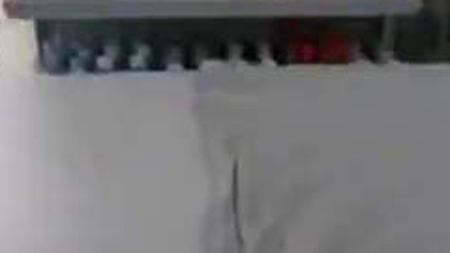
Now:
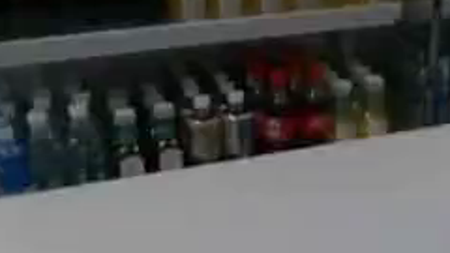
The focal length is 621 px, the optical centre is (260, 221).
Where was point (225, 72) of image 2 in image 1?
[264, 42]
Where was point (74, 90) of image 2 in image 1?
[138, 44]
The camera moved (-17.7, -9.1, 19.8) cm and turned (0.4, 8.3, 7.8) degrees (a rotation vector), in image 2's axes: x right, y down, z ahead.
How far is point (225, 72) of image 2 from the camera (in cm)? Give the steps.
Same point in image 1: (264, 42)
Lens distortion: small
Without the rotation = (264, 42) rotated by (-0.4, -8.3, -7.8) degrees = (149, 52)
Disparity in x = 149 - 225 = -76 px
Pixels from centre = 149 - 260 = -111 px
Depth = (focal length * move right - pixels from centre * move ahead) / disparity = (621 * (-17.7) - (-111) * 19.8) / (-76) = (-10991.7 - (-2197.8)) / (-76) = -8793.9 / (-76) = 115.7 cm
